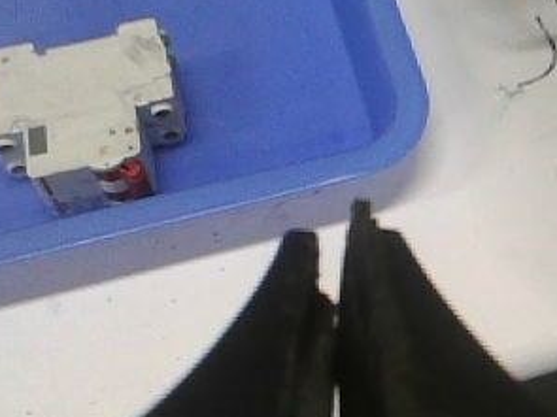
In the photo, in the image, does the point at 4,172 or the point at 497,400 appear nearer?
the point at 497,400

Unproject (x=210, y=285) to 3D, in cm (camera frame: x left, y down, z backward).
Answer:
(2.7, 3.0, -37.9)

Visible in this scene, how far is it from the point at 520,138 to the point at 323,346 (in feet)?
1.012

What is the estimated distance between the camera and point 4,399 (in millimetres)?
367

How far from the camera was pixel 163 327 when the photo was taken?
1.222 ft

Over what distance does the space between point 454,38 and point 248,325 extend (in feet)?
1.149

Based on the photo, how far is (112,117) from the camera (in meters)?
0.374

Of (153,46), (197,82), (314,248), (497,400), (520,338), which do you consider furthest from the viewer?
(197,82)

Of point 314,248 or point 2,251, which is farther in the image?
point 2,251

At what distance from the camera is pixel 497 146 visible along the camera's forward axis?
1.299ft

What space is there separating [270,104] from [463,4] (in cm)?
10.7

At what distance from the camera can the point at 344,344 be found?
11.5 centimetres

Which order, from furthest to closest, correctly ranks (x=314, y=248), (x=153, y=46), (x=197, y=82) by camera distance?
(x=197, y=82)
(x=153, y=46)
(x=314, y=248)

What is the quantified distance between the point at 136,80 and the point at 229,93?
0.052 metres

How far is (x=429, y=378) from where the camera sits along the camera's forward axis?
8.3 cm

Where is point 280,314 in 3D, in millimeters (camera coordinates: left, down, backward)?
(0, 11, -99)

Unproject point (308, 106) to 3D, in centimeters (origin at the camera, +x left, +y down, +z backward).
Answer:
(-1.3, -4.5, -41.2)

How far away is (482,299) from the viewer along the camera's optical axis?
365 mm

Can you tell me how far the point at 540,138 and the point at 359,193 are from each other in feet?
0.273

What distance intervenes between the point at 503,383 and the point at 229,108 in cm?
34.0

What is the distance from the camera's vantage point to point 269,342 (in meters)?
0.093

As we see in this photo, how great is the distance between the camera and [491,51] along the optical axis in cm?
41.9
